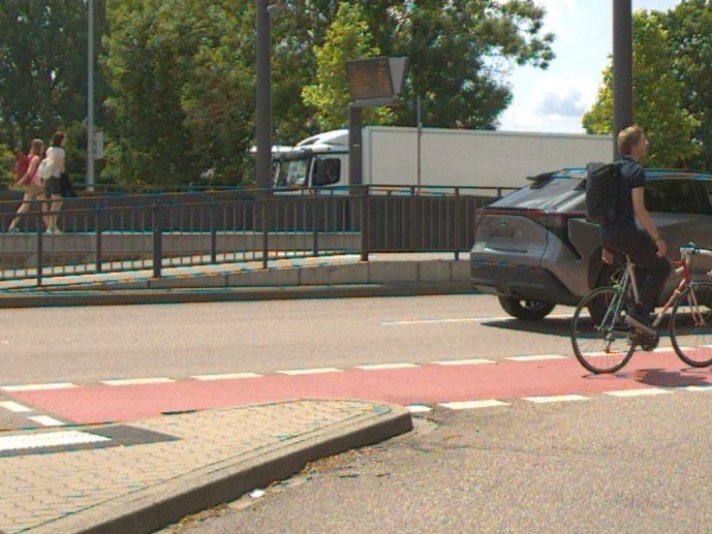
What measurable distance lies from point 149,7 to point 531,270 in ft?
211

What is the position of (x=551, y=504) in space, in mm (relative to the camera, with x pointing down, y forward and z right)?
(1104, 8123, 948)

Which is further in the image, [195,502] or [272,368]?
[272,368]

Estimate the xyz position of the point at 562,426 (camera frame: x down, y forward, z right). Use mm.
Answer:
(969, 10587, 1310)

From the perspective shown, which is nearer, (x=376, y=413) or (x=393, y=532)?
(x=393, y=532)

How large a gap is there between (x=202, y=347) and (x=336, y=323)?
283 cm

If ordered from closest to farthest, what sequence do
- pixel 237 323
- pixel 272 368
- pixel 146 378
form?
pixel 146 378 → pixel 272 368 → pixel 237 323

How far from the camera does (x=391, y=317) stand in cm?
1853

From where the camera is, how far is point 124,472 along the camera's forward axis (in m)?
8.56

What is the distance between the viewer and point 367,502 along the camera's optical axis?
830 centimetres

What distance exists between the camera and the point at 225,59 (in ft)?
230

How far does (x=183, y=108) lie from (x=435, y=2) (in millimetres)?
14714

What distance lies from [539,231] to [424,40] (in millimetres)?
56236

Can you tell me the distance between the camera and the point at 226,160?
79.7 metres

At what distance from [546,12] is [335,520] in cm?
6709

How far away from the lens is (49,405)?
452 inches

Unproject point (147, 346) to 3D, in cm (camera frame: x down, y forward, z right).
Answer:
(67, 1541, -184)

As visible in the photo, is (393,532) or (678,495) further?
(678,495)

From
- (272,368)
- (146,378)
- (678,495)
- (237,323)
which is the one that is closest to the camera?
(678,495)

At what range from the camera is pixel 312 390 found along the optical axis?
12357 millimetres

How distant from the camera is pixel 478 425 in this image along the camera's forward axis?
419 inches

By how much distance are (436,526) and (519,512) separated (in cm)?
55

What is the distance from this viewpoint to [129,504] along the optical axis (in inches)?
305
